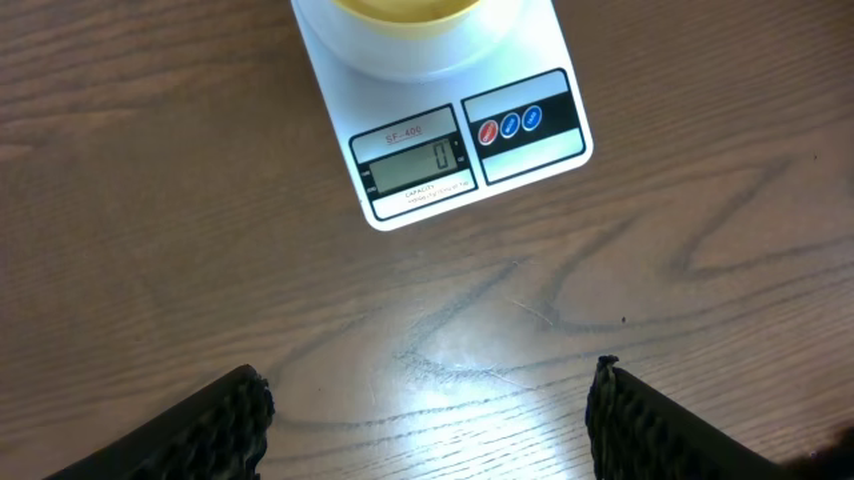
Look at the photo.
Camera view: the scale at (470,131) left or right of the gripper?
right
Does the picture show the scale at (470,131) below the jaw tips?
no
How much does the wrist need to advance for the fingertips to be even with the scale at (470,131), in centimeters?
~20.0 cm
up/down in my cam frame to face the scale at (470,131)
up
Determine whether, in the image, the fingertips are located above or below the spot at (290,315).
below
